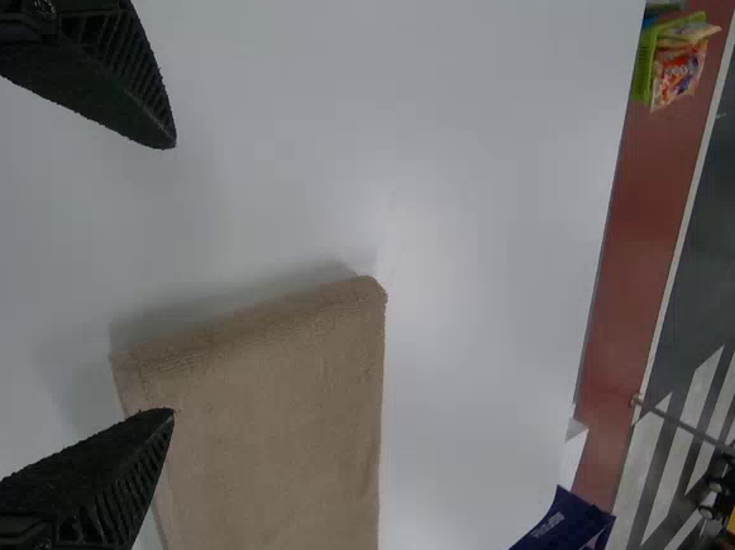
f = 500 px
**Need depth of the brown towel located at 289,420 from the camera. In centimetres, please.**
Close to 33.9 centimetres.

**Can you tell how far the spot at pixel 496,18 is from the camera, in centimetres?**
36.7 centimetres, roughly.

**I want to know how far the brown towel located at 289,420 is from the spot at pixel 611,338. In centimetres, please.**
Straight line: 279.9 centimetres.

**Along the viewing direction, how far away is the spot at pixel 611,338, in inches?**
It's 107.9 inches away.

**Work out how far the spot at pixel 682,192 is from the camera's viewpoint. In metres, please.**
That's 2.658 metres.

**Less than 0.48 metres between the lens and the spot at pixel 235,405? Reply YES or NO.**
YES

